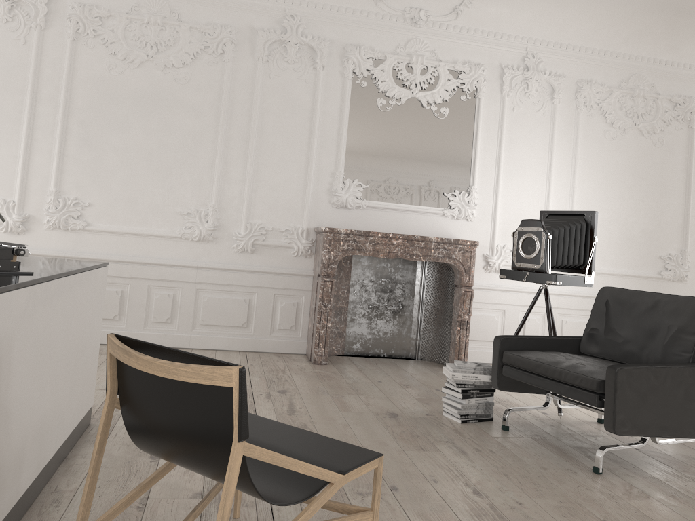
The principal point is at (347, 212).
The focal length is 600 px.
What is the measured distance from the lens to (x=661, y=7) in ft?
20.3

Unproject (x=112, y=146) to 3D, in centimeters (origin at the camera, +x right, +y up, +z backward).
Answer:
(-218, 61, -556)

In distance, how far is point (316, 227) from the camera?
5.77m

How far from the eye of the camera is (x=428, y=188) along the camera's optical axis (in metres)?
6.15

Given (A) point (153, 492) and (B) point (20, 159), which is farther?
(B) point (20, 159)

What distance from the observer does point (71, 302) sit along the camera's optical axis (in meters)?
2.59

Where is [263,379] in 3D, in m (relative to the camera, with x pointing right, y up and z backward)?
(-0.66, -1.30, -4.66)

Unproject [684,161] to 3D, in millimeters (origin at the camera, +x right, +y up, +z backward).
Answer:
(3796, 572, -6759)

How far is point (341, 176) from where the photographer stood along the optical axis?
594cm

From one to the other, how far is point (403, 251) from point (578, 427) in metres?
2.14

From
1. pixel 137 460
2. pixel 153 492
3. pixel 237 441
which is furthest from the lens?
pixel 137 460

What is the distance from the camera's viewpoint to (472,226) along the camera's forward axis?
20.4ft

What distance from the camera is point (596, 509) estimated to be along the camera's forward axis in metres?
2.71

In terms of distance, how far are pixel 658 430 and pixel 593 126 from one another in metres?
4.06

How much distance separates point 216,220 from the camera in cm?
569

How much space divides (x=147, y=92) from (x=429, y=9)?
2.94 meters

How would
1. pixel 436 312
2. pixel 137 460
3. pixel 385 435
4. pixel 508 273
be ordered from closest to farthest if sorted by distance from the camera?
pixel 137 460 < pixel 385 435 < pixel 508 273 < pixel 436 312

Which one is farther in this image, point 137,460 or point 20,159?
point 20,159

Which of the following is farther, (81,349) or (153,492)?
(81,349)

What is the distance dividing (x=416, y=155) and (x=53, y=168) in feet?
11.3

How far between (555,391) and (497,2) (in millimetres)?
4228

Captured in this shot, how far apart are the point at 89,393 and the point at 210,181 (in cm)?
285

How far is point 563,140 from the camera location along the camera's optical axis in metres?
6.47
